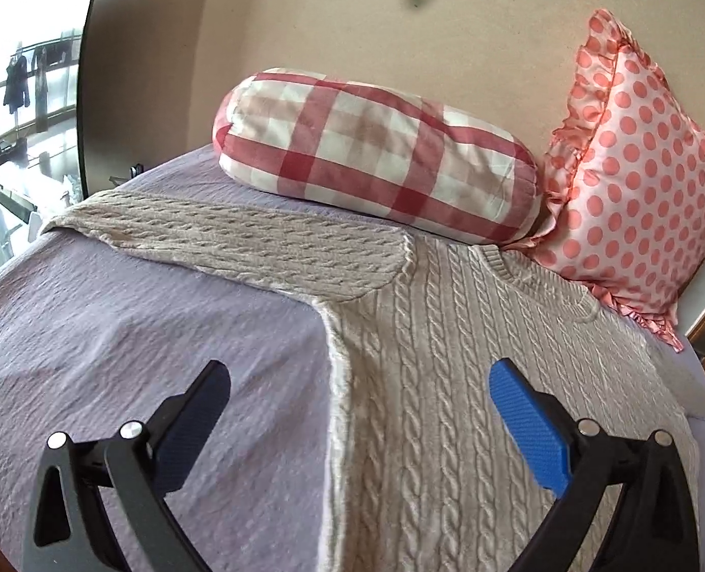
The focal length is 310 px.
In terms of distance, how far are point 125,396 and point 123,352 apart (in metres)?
0.033

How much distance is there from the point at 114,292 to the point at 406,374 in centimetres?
23.2

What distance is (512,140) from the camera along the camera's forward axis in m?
0.338

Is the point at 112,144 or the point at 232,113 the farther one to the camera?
the point at 112,144

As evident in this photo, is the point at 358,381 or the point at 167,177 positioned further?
the point at 167,177

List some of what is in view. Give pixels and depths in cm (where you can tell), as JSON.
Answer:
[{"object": "red-checked bolster pillow", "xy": [372, 153], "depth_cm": 31.5}, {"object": "pink polka-dot cushion", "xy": [636, 183]}, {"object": "window", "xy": [21, 96]}, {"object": "beige cable-knit sweater", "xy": [444, 382]}, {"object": "lilac bedspread", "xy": [133, 352], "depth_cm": 16.5}]

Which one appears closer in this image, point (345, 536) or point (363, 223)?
point (345, 536)

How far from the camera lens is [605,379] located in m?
0.251

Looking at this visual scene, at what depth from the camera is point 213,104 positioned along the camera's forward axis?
1.549 ft

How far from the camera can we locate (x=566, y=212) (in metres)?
0.355

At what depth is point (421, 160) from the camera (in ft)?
1.049

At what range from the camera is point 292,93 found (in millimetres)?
309

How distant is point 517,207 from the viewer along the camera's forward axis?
331 millimetres

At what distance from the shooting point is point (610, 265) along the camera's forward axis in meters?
0.347

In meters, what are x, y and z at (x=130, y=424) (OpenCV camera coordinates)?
(-0.061, 0.039, 0.064)

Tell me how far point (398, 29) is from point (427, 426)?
0.507 m

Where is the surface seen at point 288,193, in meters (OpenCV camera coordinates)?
(-0.075, -0.107, 0.345)

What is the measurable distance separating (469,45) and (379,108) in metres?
0.216
